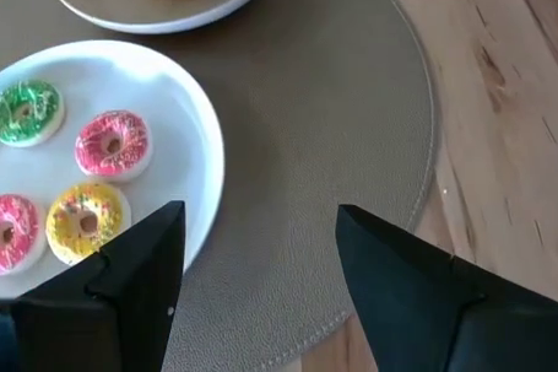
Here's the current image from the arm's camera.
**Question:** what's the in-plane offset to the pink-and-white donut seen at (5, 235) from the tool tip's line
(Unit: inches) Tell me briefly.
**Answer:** Just 5.8 in left and 2.8 in down.

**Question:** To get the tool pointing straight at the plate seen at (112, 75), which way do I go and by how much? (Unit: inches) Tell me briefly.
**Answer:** That's 3.9 in left and 0.5 in up.

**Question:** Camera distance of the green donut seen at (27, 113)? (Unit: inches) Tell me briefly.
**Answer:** Around 10.6 in.

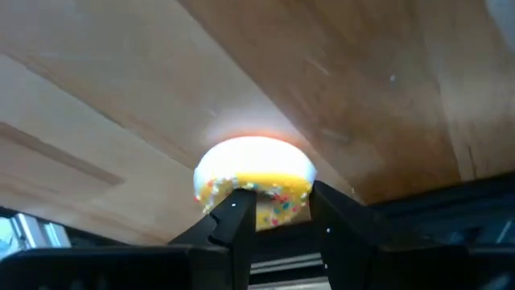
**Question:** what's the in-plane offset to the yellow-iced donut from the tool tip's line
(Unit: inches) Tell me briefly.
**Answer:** Just 0.5 in left and 0.7 in up.

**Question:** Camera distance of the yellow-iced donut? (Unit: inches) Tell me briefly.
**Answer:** Around 3.7 in.

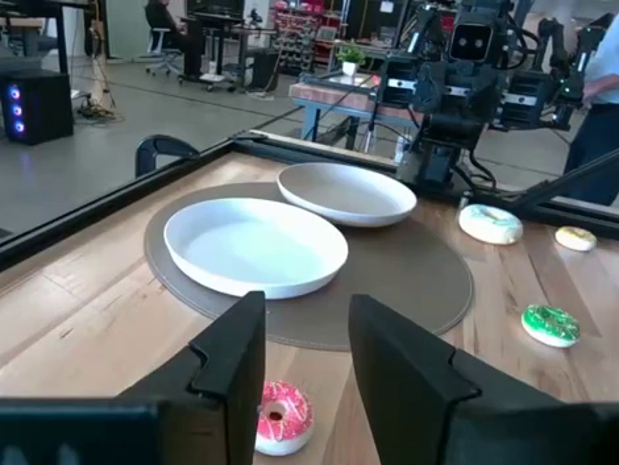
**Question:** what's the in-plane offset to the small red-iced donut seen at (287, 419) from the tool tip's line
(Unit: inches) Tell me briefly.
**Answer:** Just 0.1 in left and 6.0 in down.

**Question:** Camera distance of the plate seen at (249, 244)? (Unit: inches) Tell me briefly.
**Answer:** Around 19.6 in.

